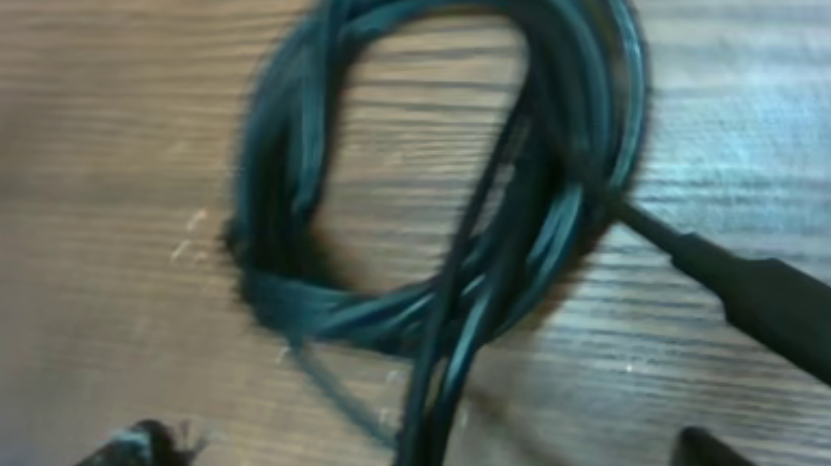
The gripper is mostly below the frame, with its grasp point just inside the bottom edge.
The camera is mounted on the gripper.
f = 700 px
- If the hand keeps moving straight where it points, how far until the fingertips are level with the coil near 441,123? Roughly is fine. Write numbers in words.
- eleven centimetres
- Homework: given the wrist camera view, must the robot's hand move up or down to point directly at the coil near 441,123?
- up
